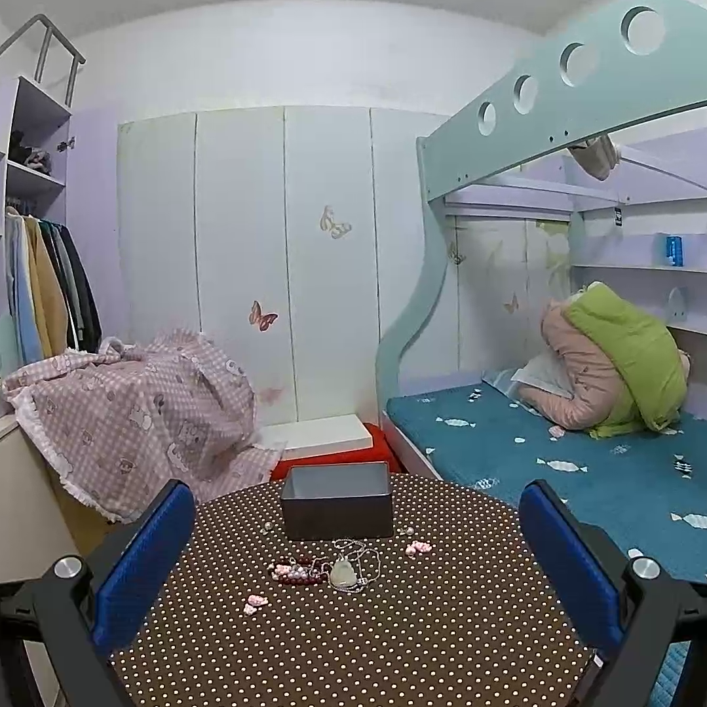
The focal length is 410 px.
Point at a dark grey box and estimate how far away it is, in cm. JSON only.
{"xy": [336, 508], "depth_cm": 48.8}
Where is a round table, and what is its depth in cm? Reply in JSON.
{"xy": [358, 664], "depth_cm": 30.0}
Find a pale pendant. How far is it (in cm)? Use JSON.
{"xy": [344, 573], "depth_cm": 42.6}
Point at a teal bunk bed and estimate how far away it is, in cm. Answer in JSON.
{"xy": [587, 481], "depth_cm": 102.6}
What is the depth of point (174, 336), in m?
1.515
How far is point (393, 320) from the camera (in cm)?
184.7
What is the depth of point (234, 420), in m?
1.437
